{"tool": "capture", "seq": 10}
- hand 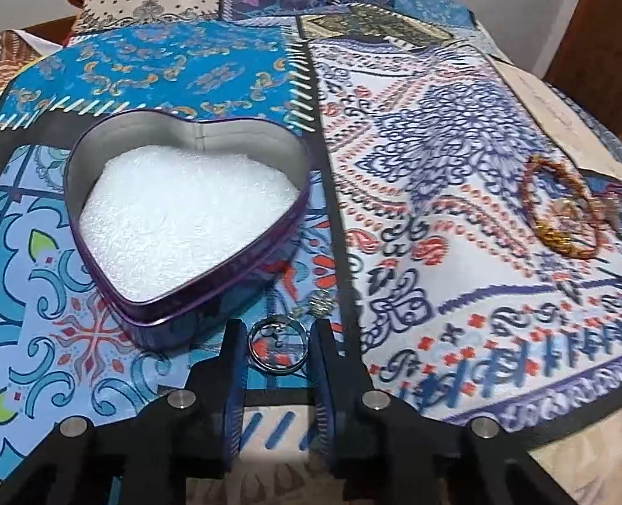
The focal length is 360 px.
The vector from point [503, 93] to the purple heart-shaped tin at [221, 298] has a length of 22.7cm.
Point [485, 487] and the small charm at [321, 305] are 9.2cm apart.
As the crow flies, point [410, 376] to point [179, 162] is 12.3cm.
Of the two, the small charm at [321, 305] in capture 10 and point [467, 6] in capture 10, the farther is point [467, 6] in capture 10.
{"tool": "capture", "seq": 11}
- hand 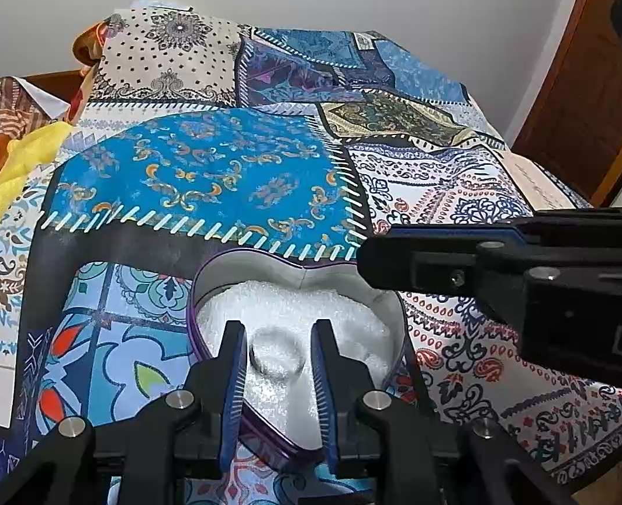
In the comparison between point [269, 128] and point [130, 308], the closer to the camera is point [130, 308].
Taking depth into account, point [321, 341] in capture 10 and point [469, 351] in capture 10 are 4.5cm apart.
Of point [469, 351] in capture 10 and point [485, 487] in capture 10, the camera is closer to point [485, 487] in capture 10.
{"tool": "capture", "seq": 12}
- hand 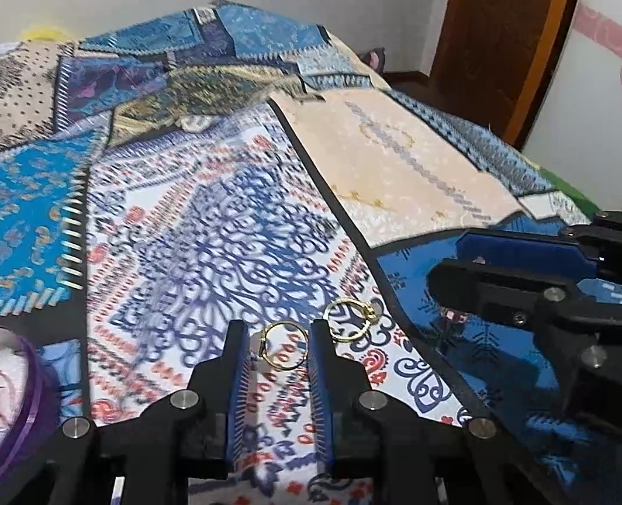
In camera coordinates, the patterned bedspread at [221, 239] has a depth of 17.3cm.
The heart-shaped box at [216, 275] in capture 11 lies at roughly 16.2cm from the camera.
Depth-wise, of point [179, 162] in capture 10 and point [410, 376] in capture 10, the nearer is point [410, 376] in capture 10.
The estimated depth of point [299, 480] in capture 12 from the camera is 10.1cm.
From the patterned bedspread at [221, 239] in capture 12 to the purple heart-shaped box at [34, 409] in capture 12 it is 12.6cm.
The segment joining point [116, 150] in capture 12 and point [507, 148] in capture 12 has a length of 38.9cm.
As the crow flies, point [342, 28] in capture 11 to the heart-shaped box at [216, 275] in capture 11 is 151.3cm.
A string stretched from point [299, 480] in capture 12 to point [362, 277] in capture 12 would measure 9.7cm.
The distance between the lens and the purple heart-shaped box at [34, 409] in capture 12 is 11.5cm.
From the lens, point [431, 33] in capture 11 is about 141.8cm away.
